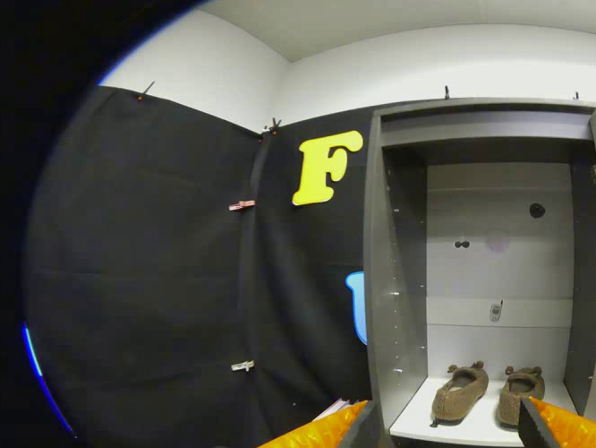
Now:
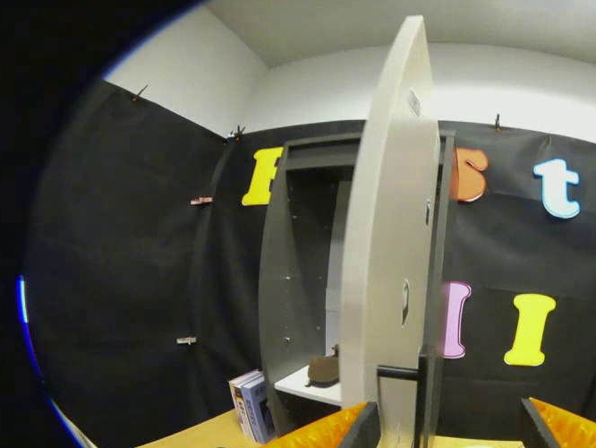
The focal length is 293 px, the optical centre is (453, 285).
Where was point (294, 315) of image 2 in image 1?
[403, 337]
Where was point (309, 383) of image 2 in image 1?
[434, 421]
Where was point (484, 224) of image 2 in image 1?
hidden
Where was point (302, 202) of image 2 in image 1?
[400, 191]
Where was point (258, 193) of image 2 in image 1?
[312, 190]
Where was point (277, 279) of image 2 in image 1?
[385, 293]
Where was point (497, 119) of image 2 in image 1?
[576, 97]
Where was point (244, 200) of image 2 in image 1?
[296, 199]
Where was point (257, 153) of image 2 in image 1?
[303, 145]
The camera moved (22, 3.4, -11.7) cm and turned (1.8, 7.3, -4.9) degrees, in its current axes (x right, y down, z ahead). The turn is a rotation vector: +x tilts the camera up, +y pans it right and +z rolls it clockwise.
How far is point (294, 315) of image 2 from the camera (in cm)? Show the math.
Same point in image 1: (403, 337)
Lens distortion: too large to triangulate
Depth: about 65.8 cm
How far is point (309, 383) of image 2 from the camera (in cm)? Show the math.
Same point in image 1: (434, 421)
Lens distortion: too large to triangulate
Depth: about 60.4 cm
